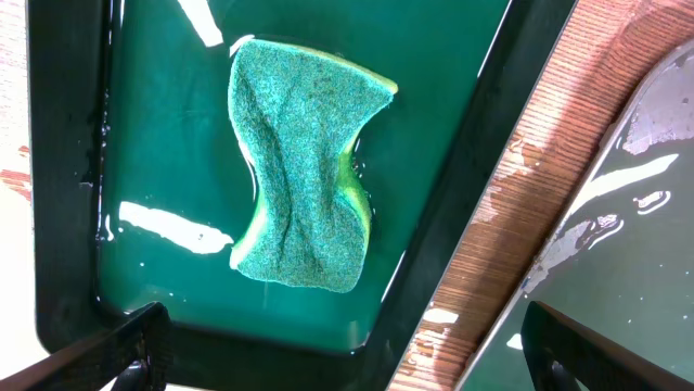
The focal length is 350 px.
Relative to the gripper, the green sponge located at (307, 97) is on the left.
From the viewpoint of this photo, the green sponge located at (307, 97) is 0.15 m away.
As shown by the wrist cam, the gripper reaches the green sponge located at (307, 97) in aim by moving up.
